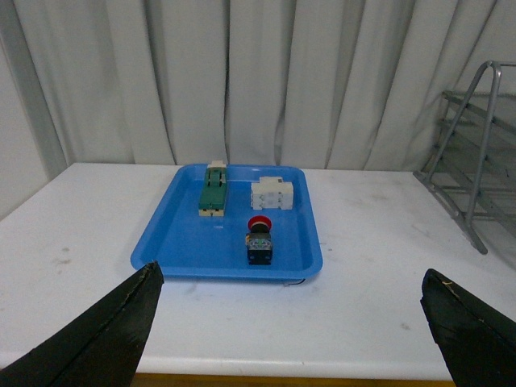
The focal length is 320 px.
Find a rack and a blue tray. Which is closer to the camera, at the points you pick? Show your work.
Rack: at (463, 169), depth ≈ 60.7 cm
Blue tray: at (192, 246), depth ≈ 50.3 cm
Compare the depths: 50.3 < 60.7
Closer to the camera: blue tray
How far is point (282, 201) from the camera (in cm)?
58.9
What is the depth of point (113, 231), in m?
0.535
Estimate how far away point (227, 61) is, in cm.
60.3
